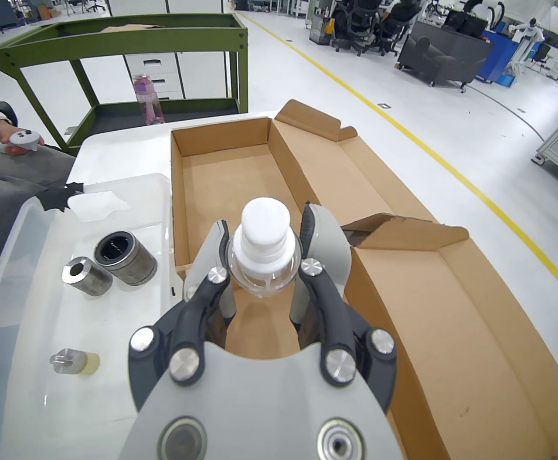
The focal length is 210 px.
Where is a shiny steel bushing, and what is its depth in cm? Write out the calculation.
Position in the image: (134, 267)
Opposite edges: (104, 237), (147, 281)
Size in the image = sqrt((147 - 104)^2 + (281 - 237)^2) = 62 px
True size: about 8.3 cm
Distance from the camera = focal length * true size / size in the image = 210 * 8.3 / 62 = 28.1 cm
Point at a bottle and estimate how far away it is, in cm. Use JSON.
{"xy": [144, 88], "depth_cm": 70.9}
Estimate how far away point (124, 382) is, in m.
0.235
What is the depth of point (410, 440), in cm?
19.1
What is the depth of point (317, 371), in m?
0.057
